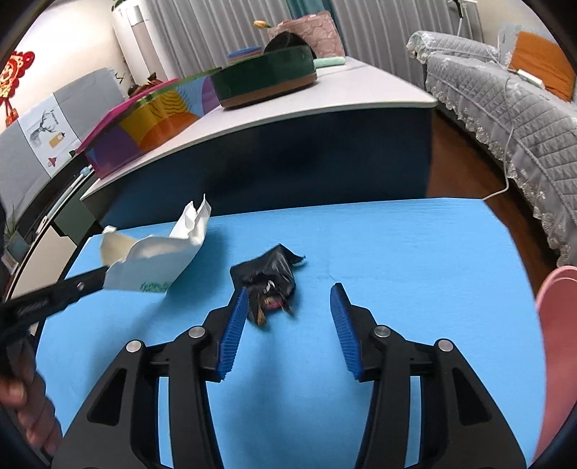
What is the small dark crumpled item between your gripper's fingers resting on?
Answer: The blue tabletop
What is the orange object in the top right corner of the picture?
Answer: A cushion
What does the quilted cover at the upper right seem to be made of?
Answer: It seems to be made of padded fabric.
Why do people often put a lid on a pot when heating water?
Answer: A lid keeps the heat in, so the water boils faster.
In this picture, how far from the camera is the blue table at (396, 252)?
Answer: Approximately 16.5 cm.
